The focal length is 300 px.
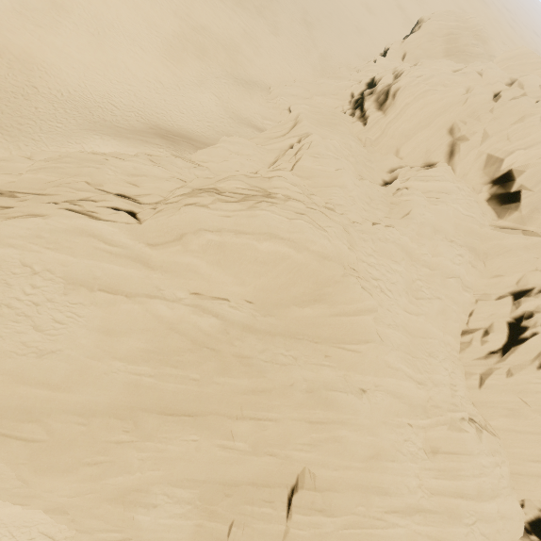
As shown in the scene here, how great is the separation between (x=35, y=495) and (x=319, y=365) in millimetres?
16991

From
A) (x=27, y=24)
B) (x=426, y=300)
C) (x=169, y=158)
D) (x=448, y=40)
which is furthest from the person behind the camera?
(x=448, y=40)

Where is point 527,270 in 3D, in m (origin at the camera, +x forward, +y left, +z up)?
(19.11, -16.78, -0.04)

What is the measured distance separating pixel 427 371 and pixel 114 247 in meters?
16.7

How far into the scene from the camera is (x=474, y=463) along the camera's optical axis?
13.9m

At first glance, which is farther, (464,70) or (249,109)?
(249,109)

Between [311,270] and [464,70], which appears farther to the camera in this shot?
[464,70]

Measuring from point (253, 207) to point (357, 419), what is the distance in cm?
987

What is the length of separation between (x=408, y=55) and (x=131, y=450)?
5263 cm

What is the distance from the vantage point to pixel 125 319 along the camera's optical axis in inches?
493

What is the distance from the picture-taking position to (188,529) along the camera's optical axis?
14502 millimetres

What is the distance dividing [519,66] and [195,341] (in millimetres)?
38447

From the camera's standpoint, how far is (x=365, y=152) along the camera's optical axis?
23.7m

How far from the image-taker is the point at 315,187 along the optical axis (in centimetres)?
1803

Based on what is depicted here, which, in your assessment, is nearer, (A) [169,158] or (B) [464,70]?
(A) [169,158]

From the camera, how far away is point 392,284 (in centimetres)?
1576

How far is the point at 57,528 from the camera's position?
1709cm

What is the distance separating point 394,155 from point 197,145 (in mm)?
17384

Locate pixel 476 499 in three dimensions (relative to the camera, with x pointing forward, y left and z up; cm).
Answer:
(1347, -952, -1057)

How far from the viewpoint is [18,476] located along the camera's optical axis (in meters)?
13.1

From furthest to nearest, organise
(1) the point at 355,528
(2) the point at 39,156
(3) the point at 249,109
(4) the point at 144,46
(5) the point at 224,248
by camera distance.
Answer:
(3) the point at 249,109
(4) the point at 144,46
(2) the point at 39,156
(1) the point at 355,528
(5) the point at 224,248

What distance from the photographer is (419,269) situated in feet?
57.6

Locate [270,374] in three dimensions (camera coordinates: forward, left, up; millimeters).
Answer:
(13028, 7, -4524)
